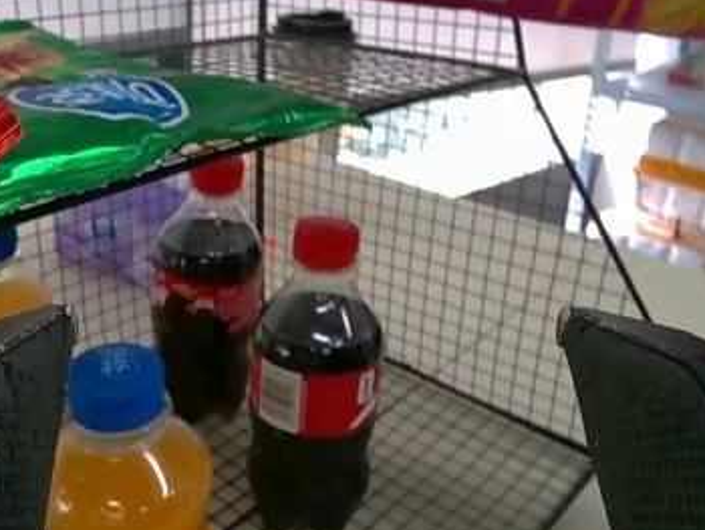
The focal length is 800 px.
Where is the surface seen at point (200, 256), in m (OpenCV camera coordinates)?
(-0.077, -0.004, 0.396)

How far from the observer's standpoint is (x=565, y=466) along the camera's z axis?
443 millimetres

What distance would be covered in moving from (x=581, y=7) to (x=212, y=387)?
0.26m

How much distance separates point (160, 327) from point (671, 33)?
0.28 m

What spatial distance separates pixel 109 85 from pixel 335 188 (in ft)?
1.84

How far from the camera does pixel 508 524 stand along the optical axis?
0.40m

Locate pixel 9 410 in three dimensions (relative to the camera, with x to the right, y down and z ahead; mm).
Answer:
(-34, 14, 74)

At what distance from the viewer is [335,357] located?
34.2 cm

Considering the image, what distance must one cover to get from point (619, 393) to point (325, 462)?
10.92 inches

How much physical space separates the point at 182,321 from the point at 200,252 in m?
0.04

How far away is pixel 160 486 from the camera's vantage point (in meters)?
0.24

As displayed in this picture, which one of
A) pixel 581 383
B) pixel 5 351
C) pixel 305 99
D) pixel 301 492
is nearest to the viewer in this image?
pixel 5 351

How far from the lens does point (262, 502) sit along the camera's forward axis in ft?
1.24

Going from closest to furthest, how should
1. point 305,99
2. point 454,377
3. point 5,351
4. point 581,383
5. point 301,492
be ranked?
point 5,351 → point 581,383 → point 305,99 → point 301,492 → point 454,377

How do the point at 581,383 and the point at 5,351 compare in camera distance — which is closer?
the point at 5,351

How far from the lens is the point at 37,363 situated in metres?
0.09

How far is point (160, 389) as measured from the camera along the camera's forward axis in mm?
240

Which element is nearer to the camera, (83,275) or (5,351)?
(5,351)

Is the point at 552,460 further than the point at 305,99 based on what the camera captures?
Yes

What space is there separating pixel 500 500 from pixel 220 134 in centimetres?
27.5

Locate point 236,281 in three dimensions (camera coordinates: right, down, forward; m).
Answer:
(-0.060, 0.008, 0.404)

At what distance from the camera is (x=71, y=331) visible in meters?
0.10

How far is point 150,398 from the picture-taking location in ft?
0.78
